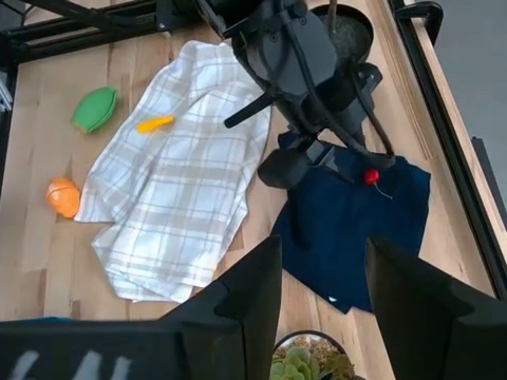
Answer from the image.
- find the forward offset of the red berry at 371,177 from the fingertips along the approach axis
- That'd be 375mm.
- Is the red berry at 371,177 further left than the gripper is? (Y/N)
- N
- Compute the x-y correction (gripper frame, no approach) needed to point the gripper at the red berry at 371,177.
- Move 97mm right and 103mm down.
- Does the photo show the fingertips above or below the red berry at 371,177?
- In the photo, the fingertips are below the red berry at 371,177.
